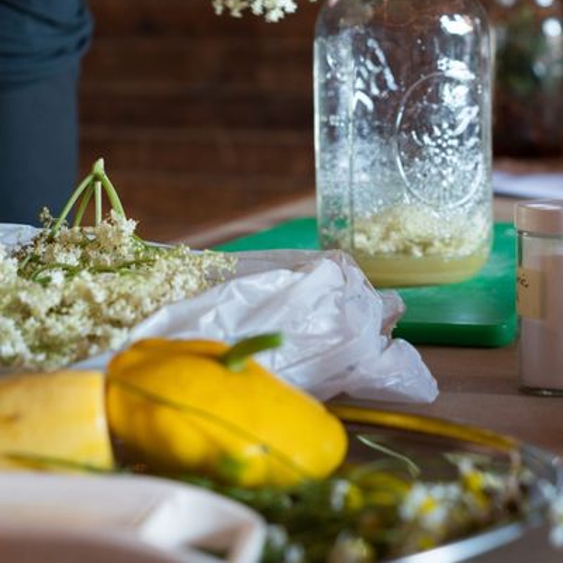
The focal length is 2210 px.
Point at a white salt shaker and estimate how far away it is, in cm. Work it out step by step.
Pixel: (556, 299)
Opposite edges: (551, 201), (560, 394)
Size in the image = sqrt((560 - 551)^2 + (394 - 201)^2) = 193 px
Actual size ≈ 11.2 cm
Depth = focal length * actual size / size in the image = 2210 * 11.2 / 193 = 128.2 cm
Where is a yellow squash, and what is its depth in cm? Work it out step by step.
Pixel: (217, 415)
Opposite edges: (107, 382), (344, 455)
Size in the image = sqrt((344 - 107)^2 + (455 - 382)^2) = 248 px
Actual size ≈ 11.9 cm
Depth = focal length * actual size / size in the image = 2210 * 11.9 / 248 = 106.0 cm
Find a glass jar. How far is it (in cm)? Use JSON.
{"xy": [403, 111], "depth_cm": 161.3}
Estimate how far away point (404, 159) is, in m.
1.602
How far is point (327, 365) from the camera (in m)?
1.215
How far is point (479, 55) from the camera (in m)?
1.651
